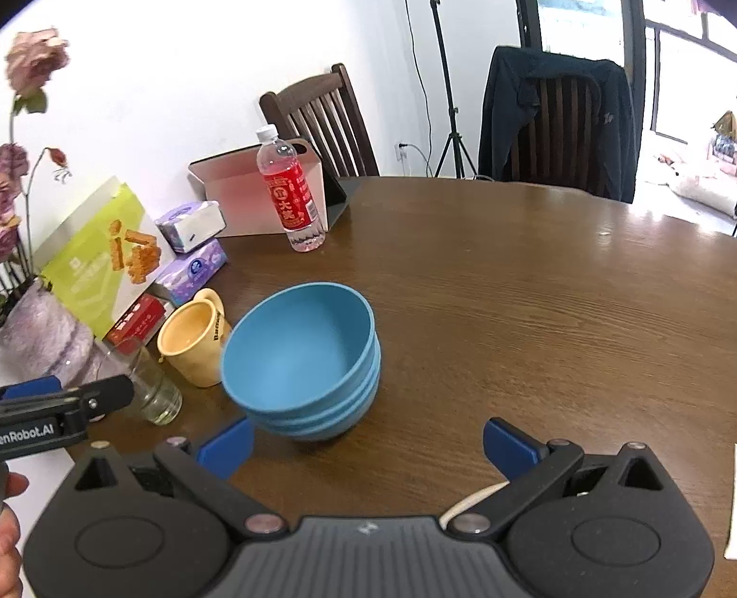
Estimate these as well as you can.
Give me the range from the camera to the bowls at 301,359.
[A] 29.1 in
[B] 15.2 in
B

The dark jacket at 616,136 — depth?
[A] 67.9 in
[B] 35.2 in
B

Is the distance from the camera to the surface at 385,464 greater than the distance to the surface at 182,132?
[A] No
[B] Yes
A

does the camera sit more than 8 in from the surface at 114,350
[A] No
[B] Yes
B

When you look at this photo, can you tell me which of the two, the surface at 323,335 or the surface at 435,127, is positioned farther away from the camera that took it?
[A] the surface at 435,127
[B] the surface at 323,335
A

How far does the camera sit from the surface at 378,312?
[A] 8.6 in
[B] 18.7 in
B

